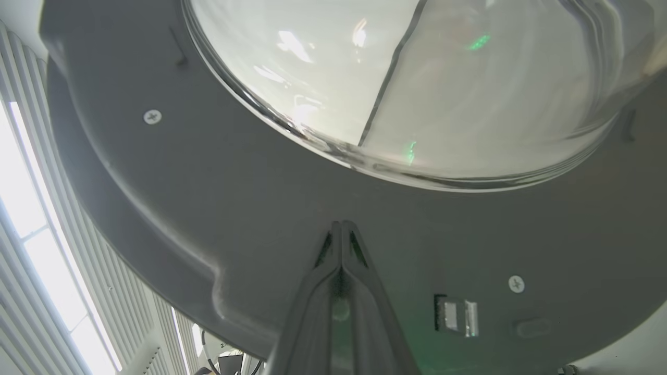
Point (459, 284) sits 0.100 m from the camera.
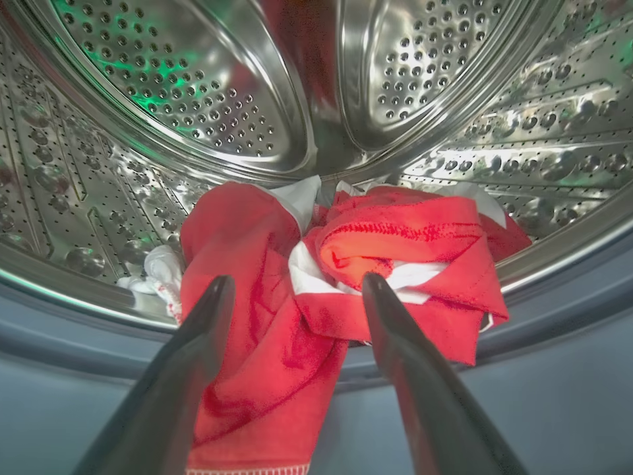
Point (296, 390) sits 0.122 m from the camera.
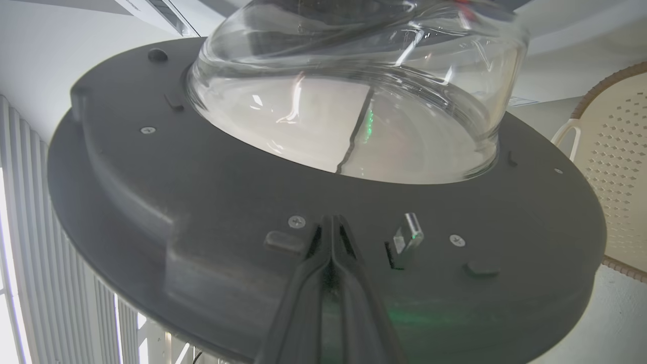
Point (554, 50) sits 0.280 m from the camera.
